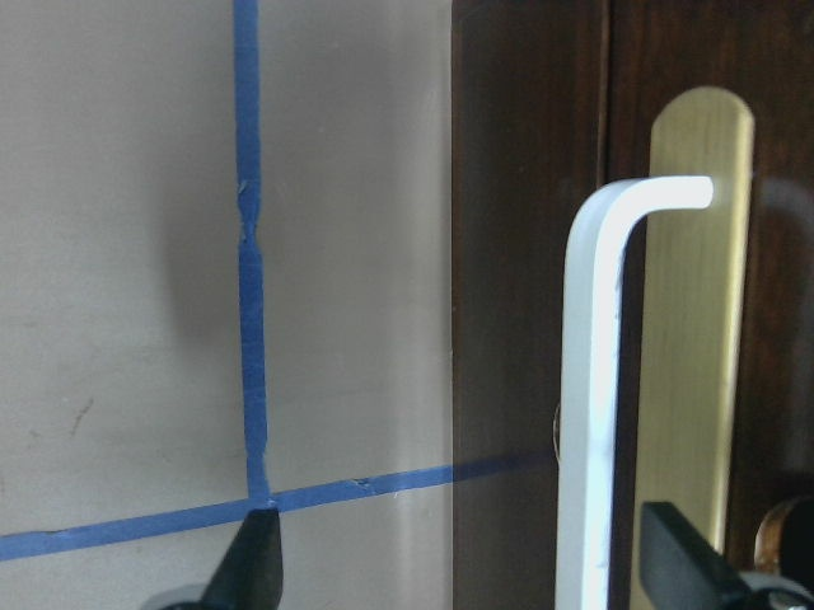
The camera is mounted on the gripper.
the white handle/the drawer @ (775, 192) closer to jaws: the white handle
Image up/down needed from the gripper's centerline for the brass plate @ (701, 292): up
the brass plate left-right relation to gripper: right
